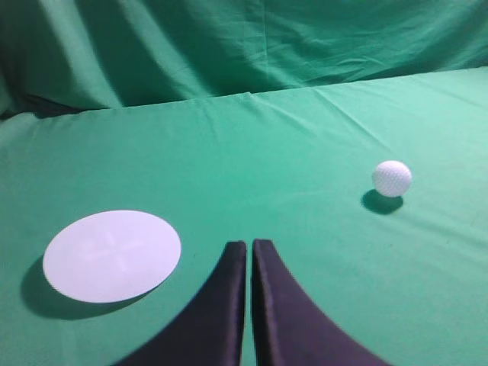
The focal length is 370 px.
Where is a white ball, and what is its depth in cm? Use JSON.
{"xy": [392, 175], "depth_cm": 39.5}
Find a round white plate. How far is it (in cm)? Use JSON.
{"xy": [112, 255], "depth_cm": 34.3}
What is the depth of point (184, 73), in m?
0.712
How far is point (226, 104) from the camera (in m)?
0.688
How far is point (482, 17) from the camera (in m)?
0.809
